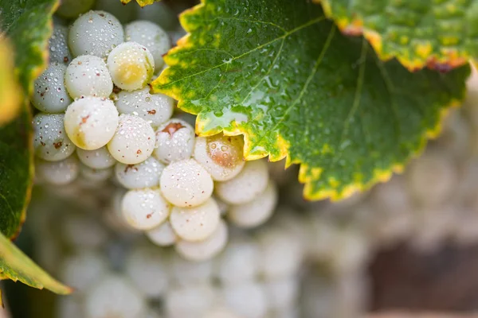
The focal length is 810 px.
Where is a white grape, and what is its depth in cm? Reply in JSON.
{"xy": [146, 105], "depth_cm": 20.8}
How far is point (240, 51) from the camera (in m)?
0.208
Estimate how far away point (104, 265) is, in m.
0.269
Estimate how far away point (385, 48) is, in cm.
19.4
